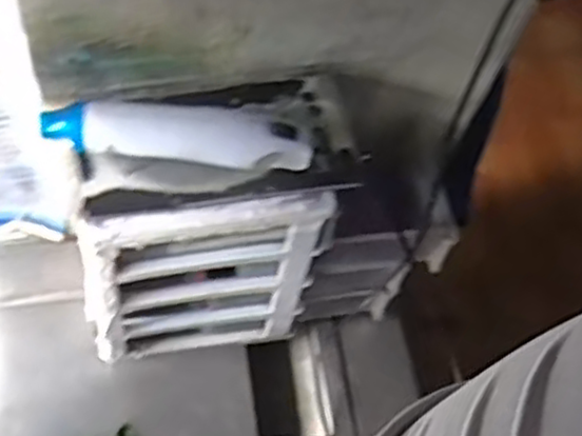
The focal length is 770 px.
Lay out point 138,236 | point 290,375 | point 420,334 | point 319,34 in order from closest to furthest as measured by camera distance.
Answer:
1. point 138,236
2. point 319,34
3. point 290,375
4. point 420,334

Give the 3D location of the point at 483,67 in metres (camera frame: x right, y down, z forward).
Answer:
(0.178, -0.140, 0.775)

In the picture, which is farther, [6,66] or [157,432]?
[157,432]

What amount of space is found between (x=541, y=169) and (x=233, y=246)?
4.249 feet

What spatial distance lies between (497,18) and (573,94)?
120.0cm

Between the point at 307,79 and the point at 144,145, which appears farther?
the point at 307,79

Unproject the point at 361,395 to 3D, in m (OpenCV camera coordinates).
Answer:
(0.072, 0.189, 0.821)

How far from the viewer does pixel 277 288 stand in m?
0.741

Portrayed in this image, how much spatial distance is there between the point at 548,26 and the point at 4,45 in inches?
59.49

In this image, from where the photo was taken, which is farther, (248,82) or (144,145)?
(248,82)

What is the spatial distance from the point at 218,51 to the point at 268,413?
39.9 cm

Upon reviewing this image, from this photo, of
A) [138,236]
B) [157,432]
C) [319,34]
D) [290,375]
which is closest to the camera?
[138,236]

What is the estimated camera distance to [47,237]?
0.861 meters

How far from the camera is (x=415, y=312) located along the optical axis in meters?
1.499

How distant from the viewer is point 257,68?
70.4 cm

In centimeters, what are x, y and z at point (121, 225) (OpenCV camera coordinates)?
(-13.7, 0.6, 60.8)

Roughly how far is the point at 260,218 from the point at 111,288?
150 mm

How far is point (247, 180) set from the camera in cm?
64.3

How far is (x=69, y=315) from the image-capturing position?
0.814 meters

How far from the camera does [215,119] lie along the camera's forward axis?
0.615 metres

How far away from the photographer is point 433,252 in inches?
29.50

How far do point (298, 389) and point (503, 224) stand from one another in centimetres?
82.2

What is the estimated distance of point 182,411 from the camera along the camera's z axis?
30.98 inches
